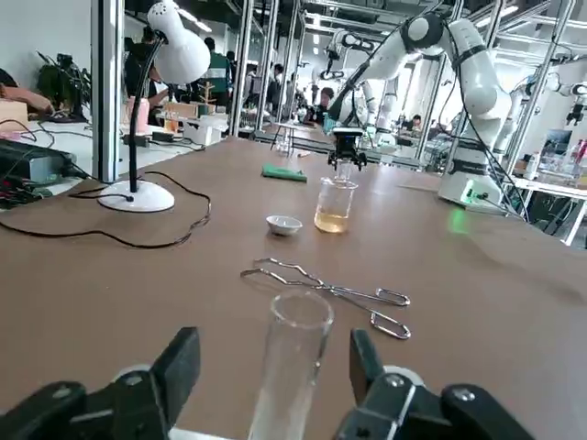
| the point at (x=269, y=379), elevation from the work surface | 15cm. |
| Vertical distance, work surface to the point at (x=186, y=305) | 0cm. |
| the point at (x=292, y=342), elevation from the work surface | 17cm. |
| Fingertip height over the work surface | 13cm. |
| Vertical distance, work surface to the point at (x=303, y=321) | 18cm. |
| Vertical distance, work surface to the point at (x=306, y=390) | 15cm. |
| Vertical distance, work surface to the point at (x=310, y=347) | 17cm. |
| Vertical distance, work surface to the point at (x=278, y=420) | 14cm. |
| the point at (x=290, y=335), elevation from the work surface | 17cm. |
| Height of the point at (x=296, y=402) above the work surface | 15cm. |
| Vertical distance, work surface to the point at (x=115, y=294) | 0cm. |
